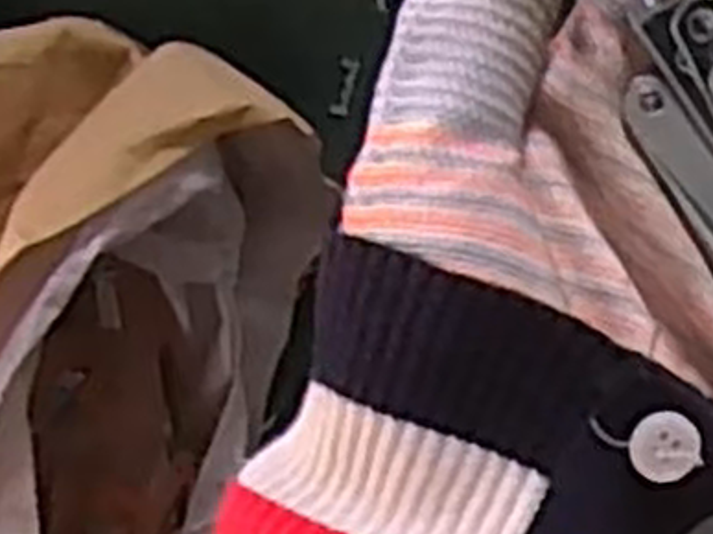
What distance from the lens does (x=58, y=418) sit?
730 mm

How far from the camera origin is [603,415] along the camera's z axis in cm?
22.4

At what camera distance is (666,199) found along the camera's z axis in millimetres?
242

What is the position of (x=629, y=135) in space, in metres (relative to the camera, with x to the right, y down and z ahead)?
(0.045, -0.022, 0.243)

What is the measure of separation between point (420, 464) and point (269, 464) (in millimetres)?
28

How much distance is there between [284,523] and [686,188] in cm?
8.6

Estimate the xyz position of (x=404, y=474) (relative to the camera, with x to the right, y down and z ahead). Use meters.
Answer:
(0.008, 0.033, 0.229)

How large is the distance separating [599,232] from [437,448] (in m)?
0.046

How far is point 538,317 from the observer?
0.223 m

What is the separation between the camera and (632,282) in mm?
242

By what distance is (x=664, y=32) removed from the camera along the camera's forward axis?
0.241m

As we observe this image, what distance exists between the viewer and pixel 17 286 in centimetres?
53.2

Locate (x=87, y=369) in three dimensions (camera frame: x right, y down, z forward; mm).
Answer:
(-132, 51, 732)

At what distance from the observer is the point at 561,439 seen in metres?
0.224

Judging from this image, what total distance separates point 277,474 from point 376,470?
0.061 ft

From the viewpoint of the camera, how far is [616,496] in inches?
8.98
